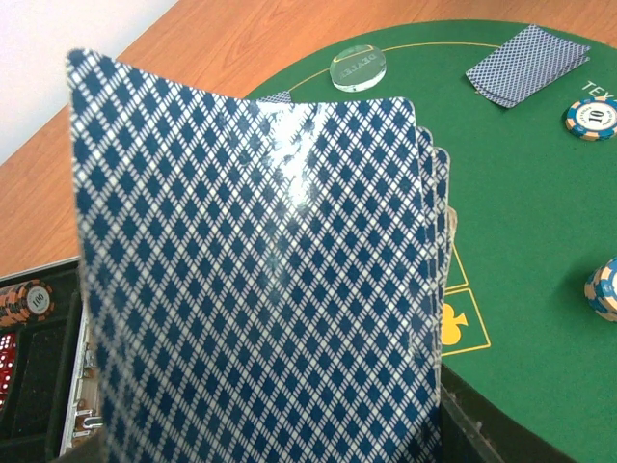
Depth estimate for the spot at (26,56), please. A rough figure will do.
50 centimetres.
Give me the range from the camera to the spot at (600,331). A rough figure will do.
24 centimetres.
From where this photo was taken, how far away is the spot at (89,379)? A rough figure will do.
31 centimetres.
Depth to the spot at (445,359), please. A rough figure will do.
26 centimetres.
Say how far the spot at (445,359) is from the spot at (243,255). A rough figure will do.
24 centimetres.
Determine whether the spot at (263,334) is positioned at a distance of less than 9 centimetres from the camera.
Yes.
